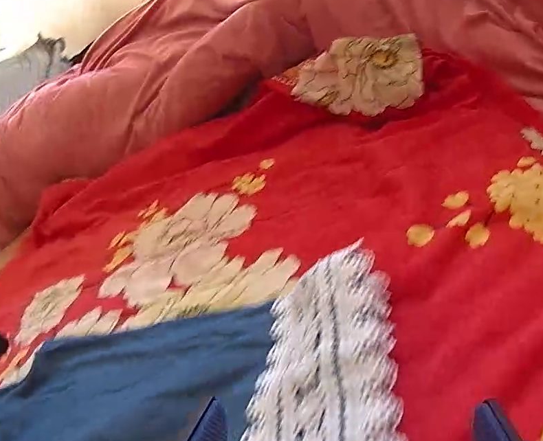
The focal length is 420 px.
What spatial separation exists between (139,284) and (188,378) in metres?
0.168

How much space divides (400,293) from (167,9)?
0.727 m

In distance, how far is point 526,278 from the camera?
18.4 cm

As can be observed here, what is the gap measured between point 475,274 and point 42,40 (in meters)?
2.369

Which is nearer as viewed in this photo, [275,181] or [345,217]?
[345,217]

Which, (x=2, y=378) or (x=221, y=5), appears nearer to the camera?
(x=2, y=378)

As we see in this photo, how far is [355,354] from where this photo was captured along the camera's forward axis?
0.546ft

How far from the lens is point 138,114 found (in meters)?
0.637

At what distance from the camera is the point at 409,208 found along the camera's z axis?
0.909ft

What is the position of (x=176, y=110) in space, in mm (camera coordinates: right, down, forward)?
(-144, -165, 606)

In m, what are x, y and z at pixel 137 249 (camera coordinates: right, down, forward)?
(-0.146, 0.026, 0.442)

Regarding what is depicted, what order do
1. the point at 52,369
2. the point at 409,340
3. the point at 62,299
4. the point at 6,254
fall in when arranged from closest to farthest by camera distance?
1. the point at 409,340
2. the point at 52,369
3. the point at 62,299
4. the point at 6,254

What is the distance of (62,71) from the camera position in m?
1.865

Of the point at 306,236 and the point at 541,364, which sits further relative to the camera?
the point at 306,236

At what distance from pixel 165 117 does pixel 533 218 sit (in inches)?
20.70

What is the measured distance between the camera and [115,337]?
285mm

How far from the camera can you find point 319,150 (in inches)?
17.37

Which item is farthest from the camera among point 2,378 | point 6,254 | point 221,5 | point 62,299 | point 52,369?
point 6,254

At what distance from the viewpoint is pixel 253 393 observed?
0.190 meters

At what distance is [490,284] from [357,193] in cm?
16.4

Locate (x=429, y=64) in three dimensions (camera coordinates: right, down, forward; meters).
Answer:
(0.162, -0.176, 0.416)

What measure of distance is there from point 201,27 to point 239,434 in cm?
65.6

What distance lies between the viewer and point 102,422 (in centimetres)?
21.5
